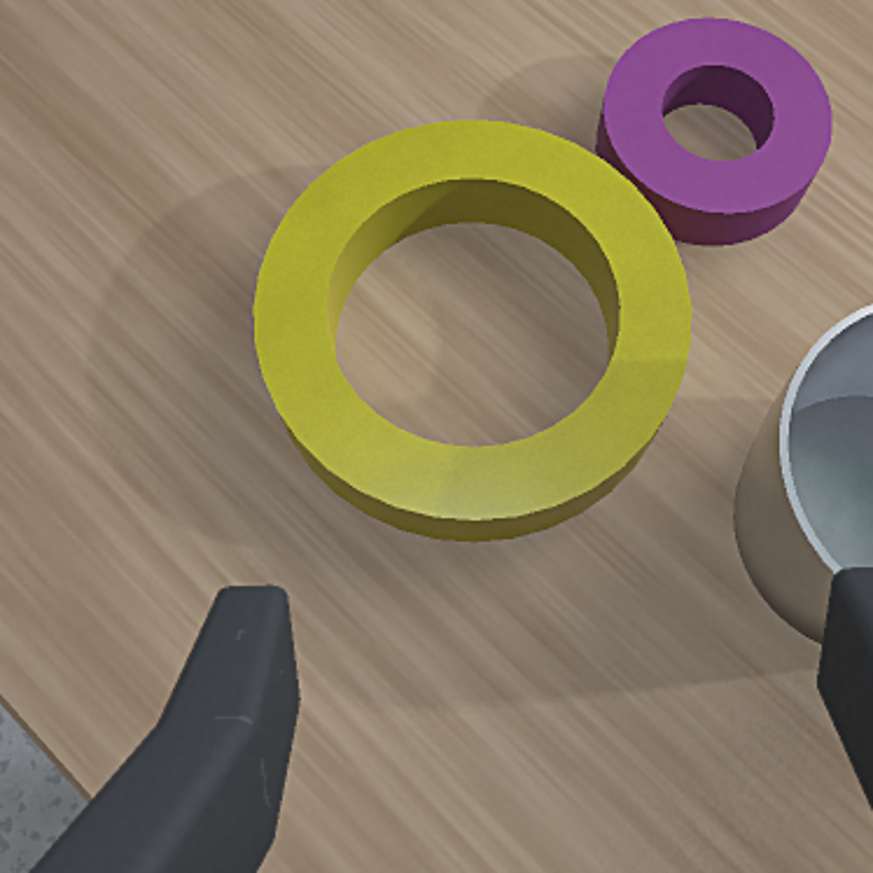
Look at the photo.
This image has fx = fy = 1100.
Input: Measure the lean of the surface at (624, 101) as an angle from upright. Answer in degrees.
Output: approx. 90 degrees
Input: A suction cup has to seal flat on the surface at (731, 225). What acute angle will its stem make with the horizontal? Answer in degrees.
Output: approx. 0 degrees
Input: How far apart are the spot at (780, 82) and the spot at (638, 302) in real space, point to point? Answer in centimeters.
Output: approx. 8.5 cm
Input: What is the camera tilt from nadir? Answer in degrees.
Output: approx. 18 degrees
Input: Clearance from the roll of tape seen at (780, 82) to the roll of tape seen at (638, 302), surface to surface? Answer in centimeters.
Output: approx. 0.5 cm
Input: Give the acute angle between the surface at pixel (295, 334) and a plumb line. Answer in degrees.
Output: approx. 90 degrees
